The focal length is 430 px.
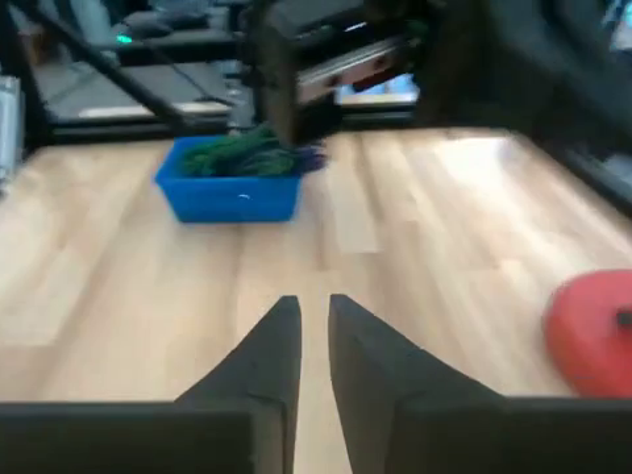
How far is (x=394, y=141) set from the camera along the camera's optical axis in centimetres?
63.0

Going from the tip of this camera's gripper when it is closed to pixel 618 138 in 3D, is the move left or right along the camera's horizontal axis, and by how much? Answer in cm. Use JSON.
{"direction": "right", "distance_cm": 9.8}

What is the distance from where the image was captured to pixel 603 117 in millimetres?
146

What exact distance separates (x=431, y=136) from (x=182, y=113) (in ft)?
1.229

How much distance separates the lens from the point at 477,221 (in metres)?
0.454

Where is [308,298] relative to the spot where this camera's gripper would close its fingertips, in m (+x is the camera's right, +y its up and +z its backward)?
(-0.007, -0.032, -0.248)

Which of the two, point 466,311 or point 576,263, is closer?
point 466,311

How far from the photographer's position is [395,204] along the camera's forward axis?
0.482 meters

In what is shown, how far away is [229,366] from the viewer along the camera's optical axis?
6.6 cm

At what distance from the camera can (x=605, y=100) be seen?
0.474 feet

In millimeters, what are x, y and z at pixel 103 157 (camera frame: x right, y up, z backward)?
(-310, 116, -595)

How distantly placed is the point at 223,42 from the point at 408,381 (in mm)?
1110

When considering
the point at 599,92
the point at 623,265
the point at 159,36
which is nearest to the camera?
the point at 599,92

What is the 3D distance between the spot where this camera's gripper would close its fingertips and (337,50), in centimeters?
9.3

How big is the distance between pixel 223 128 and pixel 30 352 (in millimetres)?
434

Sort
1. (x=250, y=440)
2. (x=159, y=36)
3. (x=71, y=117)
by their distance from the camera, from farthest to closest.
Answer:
(x=159, y=36), (x=71, y=117), (x=250, y=440)

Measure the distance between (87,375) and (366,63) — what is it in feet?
0.902

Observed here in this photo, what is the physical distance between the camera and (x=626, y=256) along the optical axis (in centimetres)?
40.7

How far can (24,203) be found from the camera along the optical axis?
0.488 meters

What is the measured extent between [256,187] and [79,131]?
15.91 inches

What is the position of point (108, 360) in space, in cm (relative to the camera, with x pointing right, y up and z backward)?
(-15.2, -9.0, -29.8)

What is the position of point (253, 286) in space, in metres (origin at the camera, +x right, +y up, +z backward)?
(-0.055, -0.043, -0.367)

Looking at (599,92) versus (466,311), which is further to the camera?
(466,311)

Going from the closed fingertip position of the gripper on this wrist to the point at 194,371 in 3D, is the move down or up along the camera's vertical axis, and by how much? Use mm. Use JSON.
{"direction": "down", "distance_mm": 76}

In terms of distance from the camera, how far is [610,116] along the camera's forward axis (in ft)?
0.475

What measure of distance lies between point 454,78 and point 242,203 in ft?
0.957

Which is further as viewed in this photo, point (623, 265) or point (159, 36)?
point (159, 36)
